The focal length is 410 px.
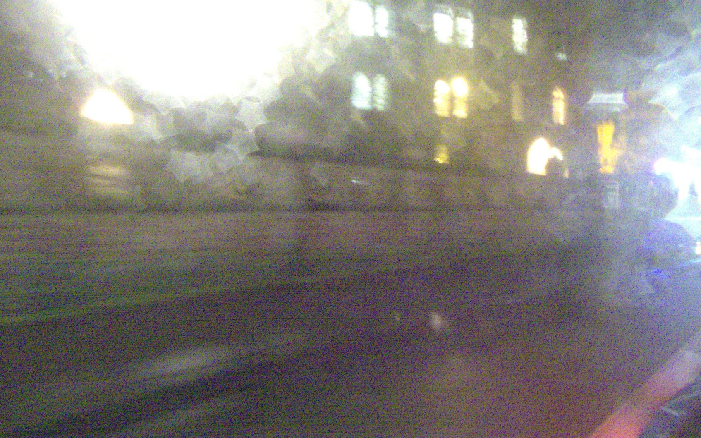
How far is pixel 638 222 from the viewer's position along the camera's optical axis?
85.2 ft

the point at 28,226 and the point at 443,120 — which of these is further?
the point at 443,120

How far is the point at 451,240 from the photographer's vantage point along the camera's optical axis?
9.85 metres

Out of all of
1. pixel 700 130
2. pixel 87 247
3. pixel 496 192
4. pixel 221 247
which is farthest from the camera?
pixel 700 130

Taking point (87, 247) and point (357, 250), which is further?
point (357, 250)

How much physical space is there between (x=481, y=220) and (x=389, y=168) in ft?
11.9

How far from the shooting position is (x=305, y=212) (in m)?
7.01

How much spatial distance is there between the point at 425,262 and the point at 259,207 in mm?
4161

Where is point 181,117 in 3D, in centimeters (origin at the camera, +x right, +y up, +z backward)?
(-807, 468, -1931)

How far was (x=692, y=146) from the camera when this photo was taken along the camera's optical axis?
1706 inches

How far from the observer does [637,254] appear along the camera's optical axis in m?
12.0

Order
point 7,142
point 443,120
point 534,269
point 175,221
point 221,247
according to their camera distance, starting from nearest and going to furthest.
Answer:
1. point 7,142
2. point 175,221
3. point 221,247
4. point 534,269
5. point 443,120

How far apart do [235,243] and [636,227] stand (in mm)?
26756

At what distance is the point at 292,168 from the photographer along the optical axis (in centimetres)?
681

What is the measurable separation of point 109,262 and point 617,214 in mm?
28945

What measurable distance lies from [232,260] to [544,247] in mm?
9963

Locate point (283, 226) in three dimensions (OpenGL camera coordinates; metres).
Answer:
(-1.10, -0.11, -6.73)

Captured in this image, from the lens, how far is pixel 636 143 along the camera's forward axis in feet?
116

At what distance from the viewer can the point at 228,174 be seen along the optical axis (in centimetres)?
616

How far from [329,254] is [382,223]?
1448mm

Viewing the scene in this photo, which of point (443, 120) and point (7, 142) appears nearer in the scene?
point (7, 142)

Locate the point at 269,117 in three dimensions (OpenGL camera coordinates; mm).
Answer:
(-4061, 4938, -20472)

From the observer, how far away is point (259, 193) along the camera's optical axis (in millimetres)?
6638
